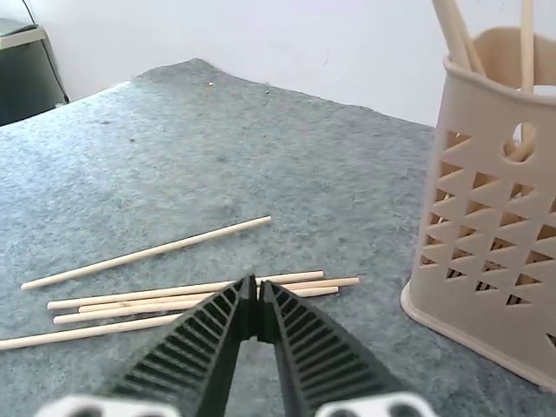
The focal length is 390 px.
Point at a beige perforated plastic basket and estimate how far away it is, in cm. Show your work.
Position in the image: (481, 287)
Edges: (478, 37), (478, 352)
Size in the image = 352 - 37 = 315 px
Real size: about 17.0 cm
Distance = focal length * real size / size in the image = 390 * 17.0 / 315 = 21.0 cm
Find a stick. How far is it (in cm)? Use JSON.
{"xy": [118, 261], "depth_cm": 29.8}
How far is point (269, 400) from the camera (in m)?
0.211
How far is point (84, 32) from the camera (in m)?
1.030
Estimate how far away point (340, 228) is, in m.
0.314
